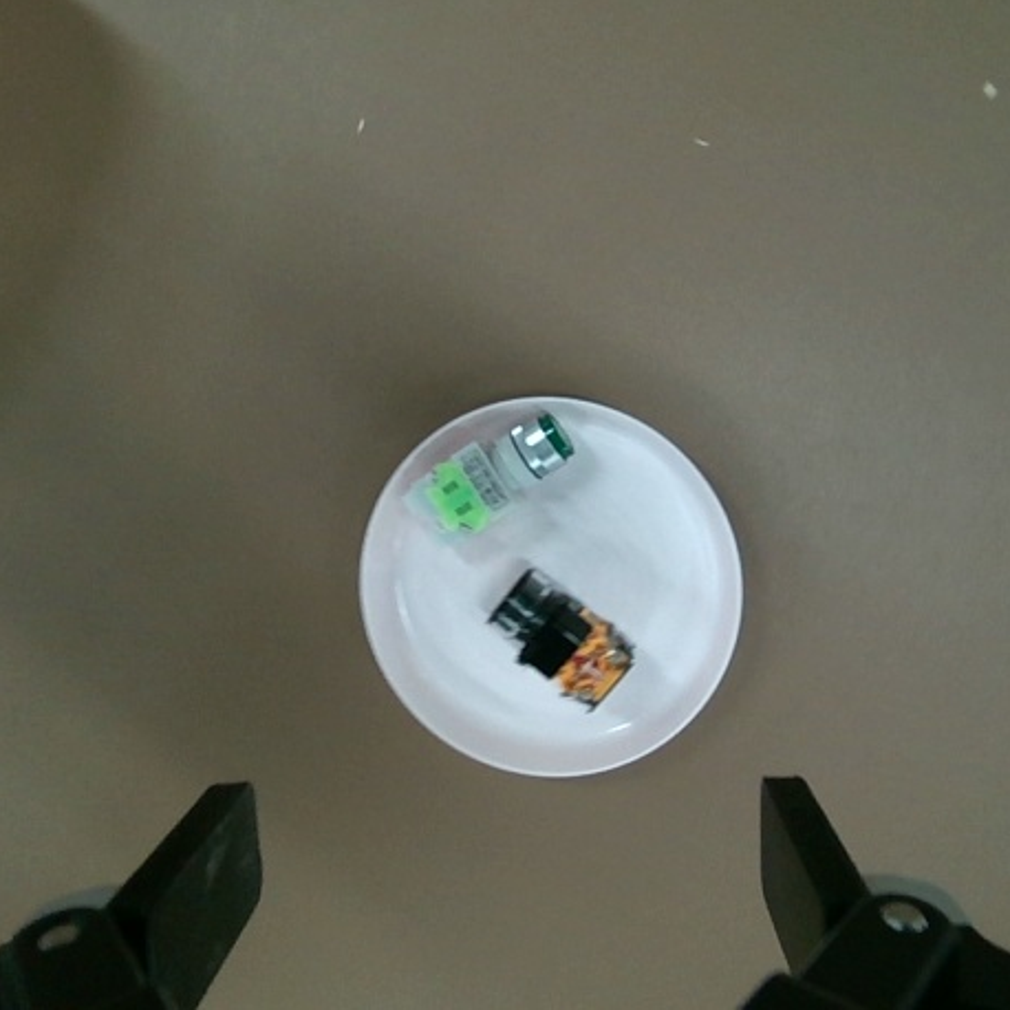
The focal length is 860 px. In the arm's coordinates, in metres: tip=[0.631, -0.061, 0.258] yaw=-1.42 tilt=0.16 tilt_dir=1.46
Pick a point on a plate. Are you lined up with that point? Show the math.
Plate: at (627, 525)
Where the gripper would land: (621, 567)
Error right in the image ≈ 0.003 m
Error up in the image ≈ 0.020 m
Image right, in the arm's axes = (cos(yaw), sin(yaw)) = (cos(-1.42), sin(-1.42)) = (0.150, -0.989)
Image up, in the arm's axes = (-sin(yaw), cos(yaw)) = (0.989, 0.150)
Move = error right · image right + error up · image up = 0.003 · (0.150, -0.989) + 0.020 · (0.989, 0.150) = (0.020, 0.000) m
Goal = tip + move = (0.631, -0.061) + (0.020, 0.000) = (0.651, -0.061) m
Length of the move = √(0.020² + 0.000²) = 0.02000 m
Lined up (within 0.02 m)? 0.02000 ≥ 0.02, so no
